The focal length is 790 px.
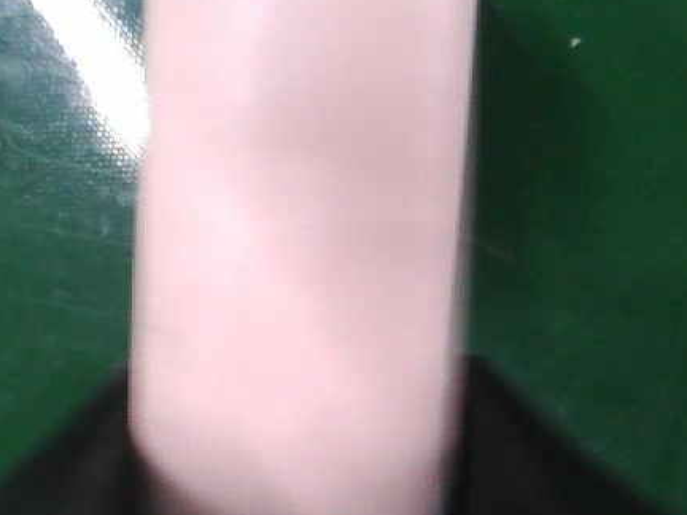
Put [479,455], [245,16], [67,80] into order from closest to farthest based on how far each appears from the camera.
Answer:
[245,16], [479,455], [67,80]

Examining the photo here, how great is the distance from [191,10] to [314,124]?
0.021 m

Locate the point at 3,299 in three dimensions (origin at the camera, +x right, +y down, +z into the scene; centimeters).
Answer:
(-6.7, 0.8, 15.3)

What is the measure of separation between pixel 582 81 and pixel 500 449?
2.79 inches

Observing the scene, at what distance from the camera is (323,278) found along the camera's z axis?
0.319ft

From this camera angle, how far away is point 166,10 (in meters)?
0.099

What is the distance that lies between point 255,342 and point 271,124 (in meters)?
0.027

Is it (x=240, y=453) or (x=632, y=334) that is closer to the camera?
(x=240, y=453)

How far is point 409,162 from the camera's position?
98 millimetres

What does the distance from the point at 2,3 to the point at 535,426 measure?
0.383ft

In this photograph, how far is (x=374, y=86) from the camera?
9.4cm

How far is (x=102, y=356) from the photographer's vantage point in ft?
0.510

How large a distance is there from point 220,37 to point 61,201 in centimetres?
7.0

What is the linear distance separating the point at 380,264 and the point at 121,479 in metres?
0.046

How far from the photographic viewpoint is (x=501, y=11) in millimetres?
143

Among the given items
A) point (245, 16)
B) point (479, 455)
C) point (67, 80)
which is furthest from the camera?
point (67, 80)

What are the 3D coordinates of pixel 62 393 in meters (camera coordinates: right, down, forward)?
(-0.056, 0.027, 0.157)

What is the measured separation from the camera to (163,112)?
3.97 inches

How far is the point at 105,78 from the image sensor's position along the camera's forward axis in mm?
143

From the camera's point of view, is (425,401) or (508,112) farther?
(508,112)

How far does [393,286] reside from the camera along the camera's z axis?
0.100 m

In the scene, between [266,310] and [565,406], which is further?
[565,406]

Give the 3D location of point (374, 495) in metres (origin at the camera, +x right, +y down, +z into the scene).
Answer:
(0.004, 0.030, 0.103)
